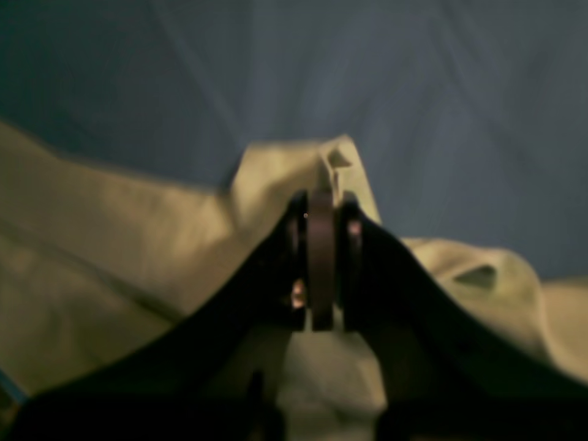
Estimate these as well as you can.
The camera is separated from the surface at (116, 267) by 24.7 cm.
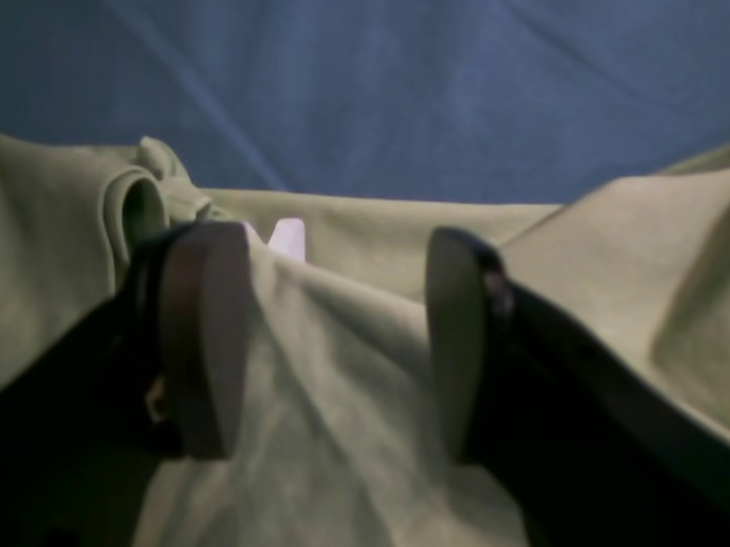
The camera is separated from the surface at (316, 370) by 18.4 cm.
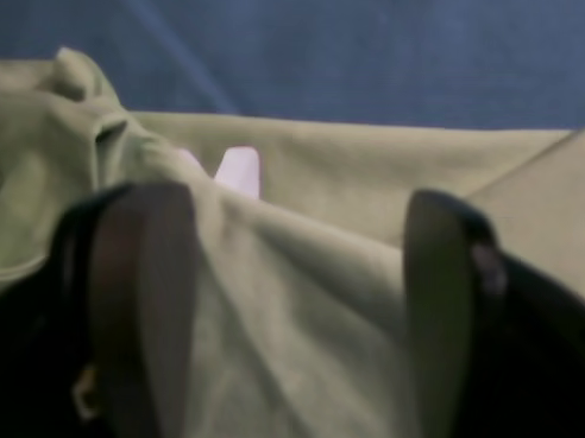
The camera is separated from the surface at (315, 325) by 17.4 cm.
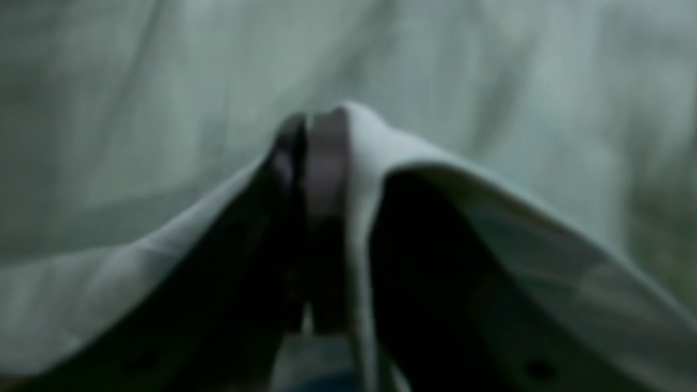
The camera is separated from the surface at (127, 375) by 5.5 cm.
